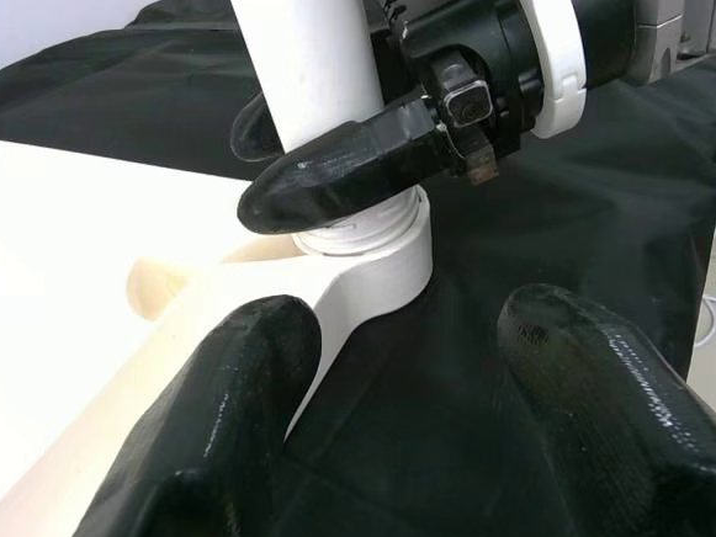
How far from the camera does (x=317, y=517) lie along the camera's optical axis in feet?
0.549

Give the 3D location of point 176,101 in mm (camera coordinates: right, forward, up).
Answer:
(-147, 406, 135)

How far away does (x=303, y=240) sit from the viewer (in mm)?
203

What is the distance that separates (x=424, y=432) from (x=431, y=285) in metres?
0.073

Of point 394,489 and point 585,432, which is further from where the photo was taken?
point 394,489

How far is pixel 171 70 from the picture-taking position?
44.9cm

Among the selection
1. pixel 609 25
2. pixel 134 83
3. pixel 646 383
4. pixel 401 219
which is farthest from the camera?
pixel 134 83

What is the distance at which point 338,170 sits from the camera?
15.1 centimetres

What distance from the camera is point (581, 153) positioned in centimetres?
27.5

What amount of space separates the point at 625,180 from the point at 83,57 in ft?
1.643

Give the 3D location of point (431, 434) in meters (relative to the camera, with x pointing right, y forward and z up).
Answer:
(0.027, 0.180, -0.060)

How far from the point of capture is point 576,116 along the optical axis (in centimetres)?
15.2

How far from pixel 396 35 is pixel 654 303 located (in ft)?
0.492

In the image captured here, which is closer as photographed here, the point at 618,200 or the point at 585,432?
the point at 585,432

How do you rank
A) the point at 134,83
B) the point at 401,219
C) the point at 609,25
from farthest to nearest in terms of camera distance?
the point at 134,83
the point at 401,219
the point at 609,25

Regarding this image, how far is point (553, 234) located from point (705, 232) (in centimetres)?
6.7

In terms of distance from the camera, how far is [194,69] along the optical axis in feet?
1.451

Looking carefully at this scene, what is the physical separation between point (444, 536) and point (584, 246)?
143 millimetres

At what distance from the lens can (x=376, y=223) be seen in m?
0.187

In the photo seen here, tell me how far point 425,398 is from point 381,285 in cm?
4.9

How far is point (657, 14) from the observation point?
0.138 meters

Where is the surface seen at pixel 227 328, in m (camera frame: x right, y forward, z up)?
(-0.020, 0.078, -0.009)
